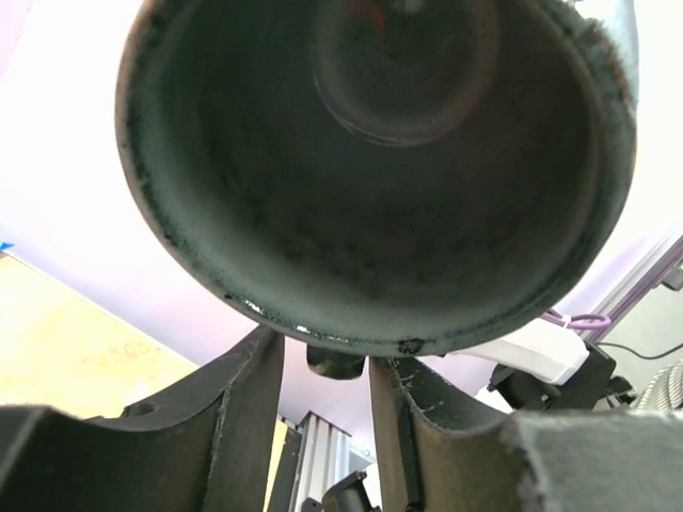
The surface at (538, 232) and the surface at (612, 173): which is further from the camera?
The surface at (538, 232).
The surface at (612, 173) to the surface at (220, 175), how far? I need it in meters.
0.076 m.
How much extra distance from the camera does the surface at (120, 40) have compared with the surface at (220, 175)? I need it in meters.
0.543 m.
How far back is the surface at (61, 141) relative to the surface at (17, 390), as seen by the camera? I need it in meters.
0.180 m.
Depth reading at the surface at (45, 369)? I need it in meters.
0.546 m.
